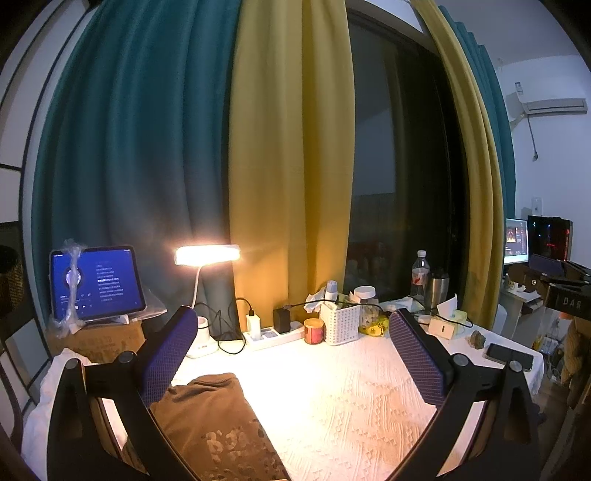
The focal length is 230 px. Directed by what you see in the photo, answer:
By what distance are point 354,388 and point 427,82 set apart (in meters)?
1.491

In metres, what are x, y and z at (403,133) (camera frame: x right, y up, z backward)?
(0.614, 0.629, -1.058)

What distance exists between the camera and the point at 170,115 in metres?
0.407

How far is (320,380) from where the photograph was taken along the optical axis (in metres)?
0.450

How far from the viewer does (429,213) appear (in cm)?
104.2

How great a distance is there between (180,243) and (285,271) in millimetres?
289

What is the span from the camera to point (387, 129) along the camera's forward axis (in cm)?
106.8

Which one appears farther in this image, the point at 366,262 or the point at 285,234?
the point at 366,262

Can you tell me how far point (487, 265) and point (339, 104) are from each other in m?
0.821

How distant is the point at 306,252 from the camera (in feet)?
2.256

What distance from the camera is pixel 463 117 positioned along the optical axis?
0.675m

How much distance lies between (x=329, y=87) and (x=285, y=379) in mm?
762

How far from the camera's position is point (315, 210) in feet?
2.064

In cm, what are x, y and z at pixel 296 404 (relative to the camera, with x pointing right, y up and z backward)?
(0.3, -31.7, -37.2)

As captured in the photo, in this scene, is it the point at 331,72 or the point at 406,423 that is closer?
the point at 406,423

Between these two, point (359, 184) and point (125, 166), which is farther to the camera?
point (359, 184)

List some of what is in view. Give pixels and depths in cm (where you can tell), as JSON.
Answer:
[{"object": "phone", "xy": [509, 357]}, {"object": "power strip", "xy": [273, 335], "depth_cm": 61.6}, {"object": "lit desk lamp", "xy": [207, 255], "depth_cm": 44.1}, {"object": "white textured tablecloth", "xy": [351, 407], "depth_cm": 35.5}, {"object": "brown garment", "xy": [214, 429], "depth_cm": 26.9}, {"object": "red jar", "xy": [314, 331], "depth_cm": 60.6}]

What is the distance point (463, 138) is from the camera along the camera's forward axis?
71.4 cm
